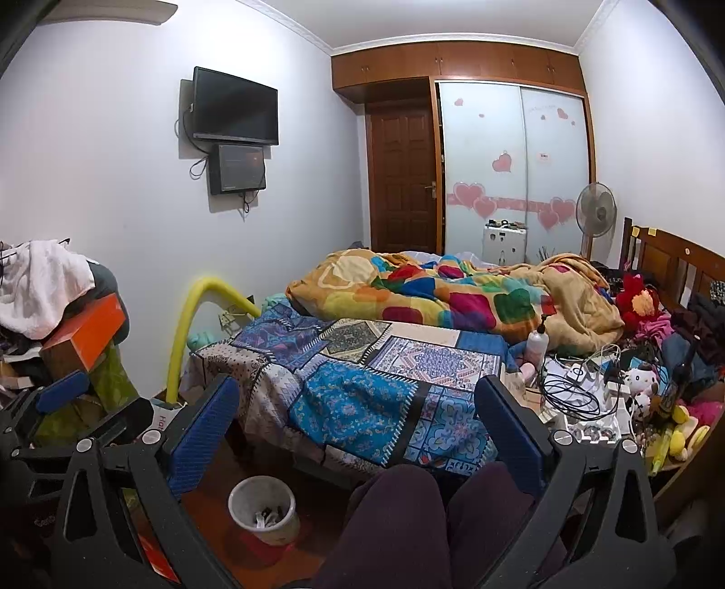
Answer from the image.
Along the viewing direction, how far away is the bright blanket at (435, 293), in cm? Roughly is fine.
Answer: 98
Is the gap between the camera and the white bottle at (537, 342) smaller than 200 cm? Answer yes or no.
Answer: Yes.
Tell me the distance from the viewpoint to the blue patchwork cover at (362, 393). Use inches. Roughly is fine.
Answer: 24
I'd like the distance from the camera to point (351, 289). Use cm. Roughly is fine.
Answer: 107
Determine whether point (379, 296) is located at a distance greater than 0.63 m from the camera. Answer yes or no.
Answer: Yes.
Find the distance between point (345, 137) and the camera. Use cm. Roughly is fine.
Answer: 270
